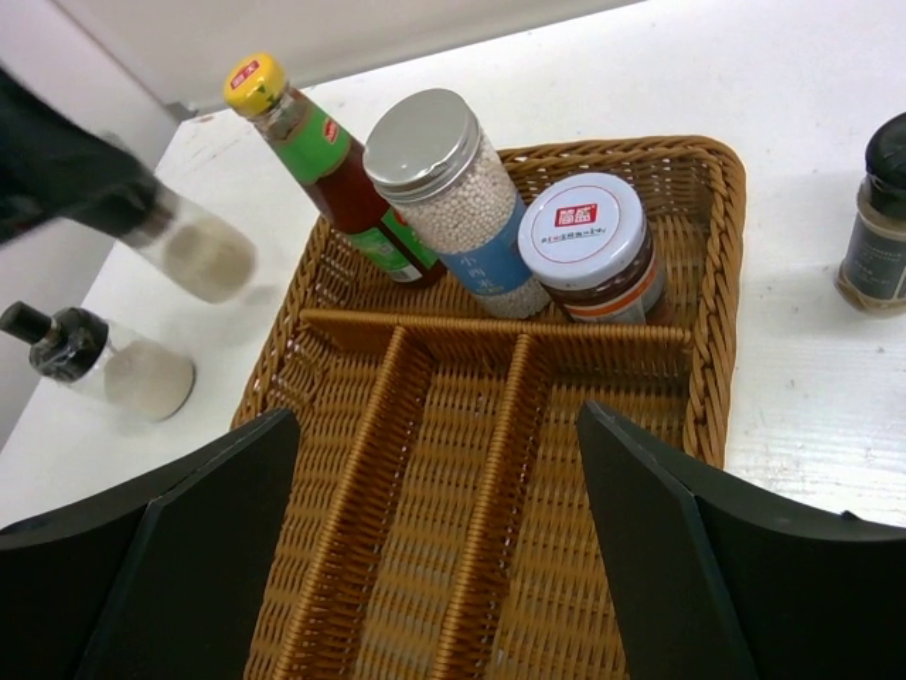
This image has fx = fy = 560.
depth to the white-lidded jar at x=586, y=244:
26.1 cm
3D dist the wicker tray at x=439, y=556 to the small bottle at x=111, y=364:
30.6 cm
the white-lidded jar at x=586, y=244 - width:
5.7 cm
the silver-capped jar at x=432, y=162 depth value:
25.2 cm
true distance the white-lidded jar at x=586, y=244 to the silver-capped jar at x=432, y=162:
8.1 cm
